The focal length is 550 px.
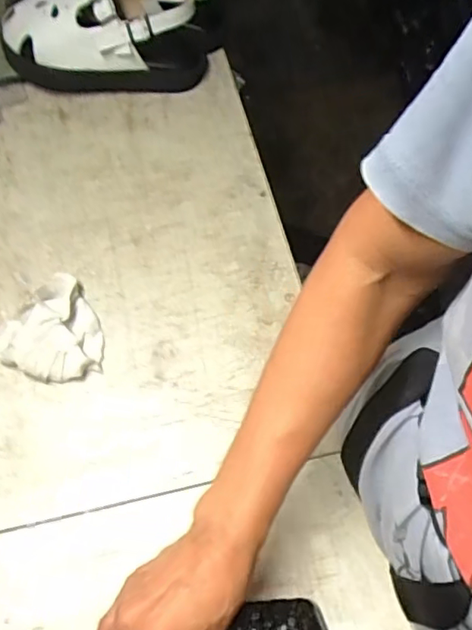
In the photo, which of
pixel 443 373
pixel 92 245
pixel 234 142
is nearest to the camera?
pixel 443 373

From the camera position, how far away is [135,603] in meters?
0.333

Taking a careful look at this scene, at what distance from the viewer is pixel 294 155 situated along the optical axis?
1.505 meters

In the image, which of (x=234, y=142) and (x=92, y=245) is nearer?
(x=92, y=245)

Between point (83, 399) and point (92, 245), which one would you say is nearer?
point (83, 399)

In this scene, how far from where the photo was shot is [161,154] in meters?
0.619

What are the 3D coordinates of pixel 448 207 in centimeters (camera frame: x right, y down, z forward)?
(9.5, -4.8, 24.7)

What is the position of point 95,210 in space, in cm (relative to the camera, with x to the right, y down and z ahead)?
(-15.5, -11.5, 59.1)

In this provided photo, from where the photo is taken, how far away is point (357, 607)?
17.65 inches

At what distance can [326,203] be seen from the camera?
1.577m

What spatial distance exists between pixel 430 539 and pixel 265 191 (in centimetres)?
38.6

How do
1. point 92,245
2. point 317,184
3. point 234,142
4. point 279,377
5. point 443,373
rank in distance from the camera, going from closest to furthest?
point 443,373 → point 279,377 → point 92,245 → point 234,142 → point 317,184

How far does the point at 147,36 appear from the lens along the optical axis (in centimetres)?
58.5

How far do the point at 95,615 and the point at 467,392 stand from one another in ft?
1.176

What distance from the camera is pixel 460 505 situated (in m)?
0.292

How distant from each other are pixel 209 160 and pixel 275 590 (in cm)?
43.8

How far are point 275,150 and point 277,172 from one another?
0.193 ft

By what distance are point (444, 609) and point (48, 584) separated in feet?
0.990

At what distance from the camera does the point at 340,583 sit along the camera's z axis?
455mm

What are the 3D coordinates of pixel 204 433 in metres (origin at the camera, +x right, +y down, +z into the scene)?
(-0.029, 0.108, 0.499)

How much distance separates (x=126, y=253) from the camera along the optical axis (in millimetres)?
572

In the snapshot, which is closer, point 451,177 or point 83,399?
point 451,177

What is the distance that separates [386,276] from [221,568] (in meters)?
0.204
